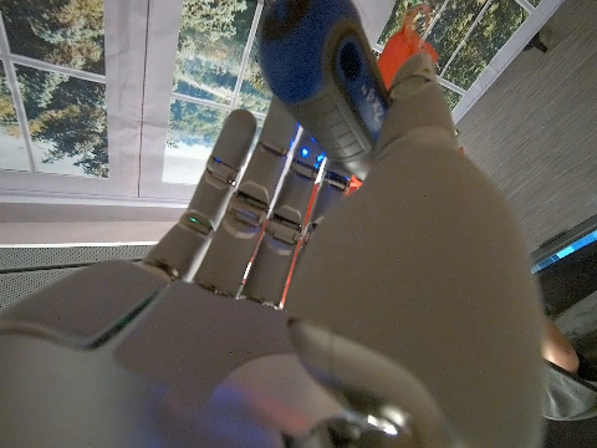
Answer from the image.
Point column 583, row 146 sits 1.366 metres from the camera.
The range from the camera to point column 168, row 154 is 0.602 metres.
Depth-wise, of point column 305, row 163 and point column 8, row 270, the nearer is point column 305, row 163.
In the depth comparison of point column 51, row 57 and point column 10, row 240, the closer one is point column 51, row 57.
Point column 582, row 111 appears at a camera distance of 1.370 metres.
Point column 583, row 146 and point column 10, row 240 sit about 2.196 metres from each other.
